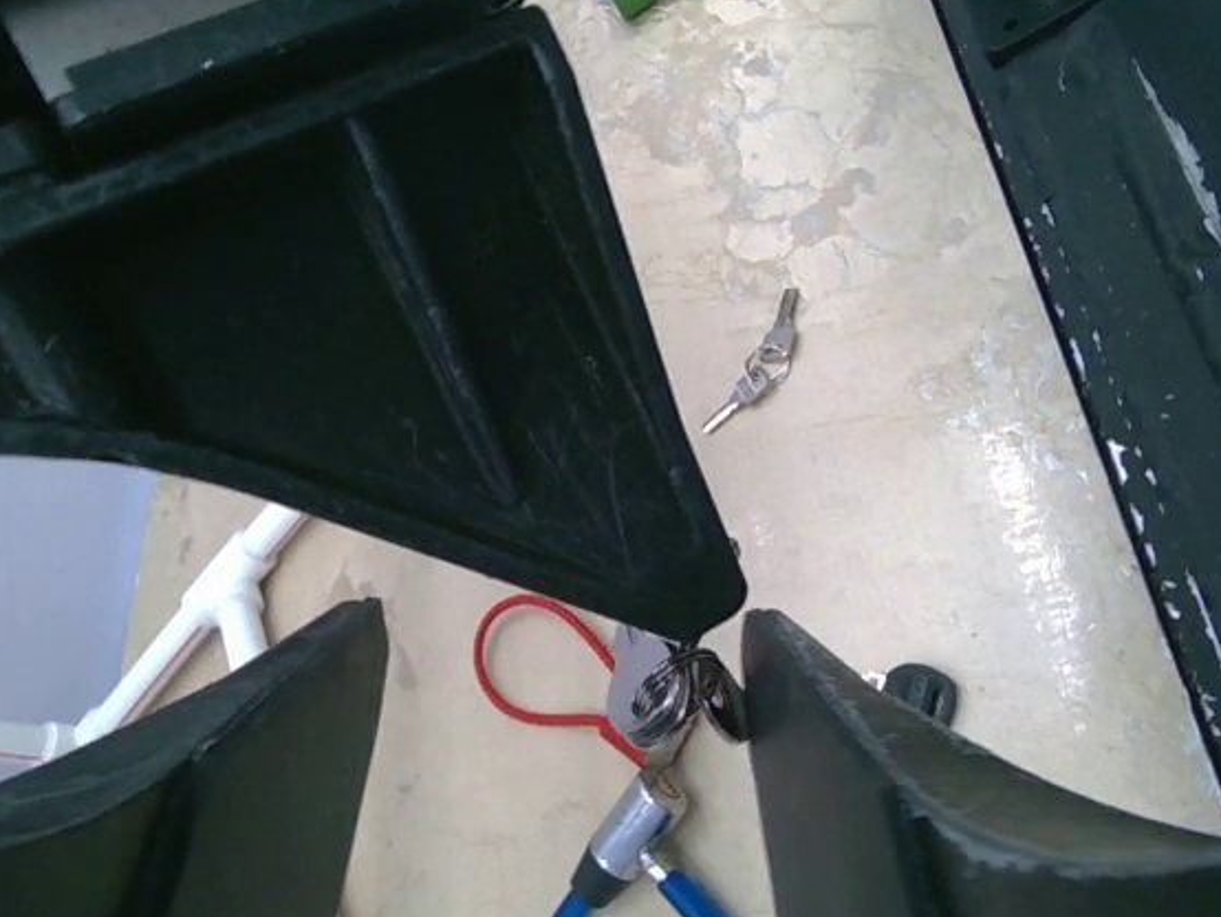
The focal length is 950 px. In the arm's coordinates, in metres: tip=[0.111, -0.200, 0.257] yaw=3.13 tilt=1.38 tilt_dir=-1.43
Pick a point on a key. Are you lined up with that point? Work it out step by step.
Key: pixel (757, 380)
Spot straight below the gripper: (561, 630)
Gap right in the image ≈ -0.085 m (measured parallel to the ground, though from here the point appears right of the landing spot)
Gap up in the image ≈ 0.203 m
Image right, in the arm's axes = (cos(yaw), sin(yaw)) = (cos(3.13), sin(3.13)) = (-1.000, 0.012)
Image up, in the arm's axes = (-sin(yaw), cos(yaw)) = (-0.012, -1.000)
Move = gap right × image right + gap up × image up = -0.085 × (-1.000, 0.012) + 0.203 × (-0.012, -1.000) = (0.083, -0.204) m
Target = tip + move = (0.111, -0.200) + (0.083, -0.204) = (0.194, -0.404) m
Length of the move = √(0.083² + (-0.204)²) = 0.220 m
Lined up (within 0.02 m)? 0.220 ≥ 0.02, so no
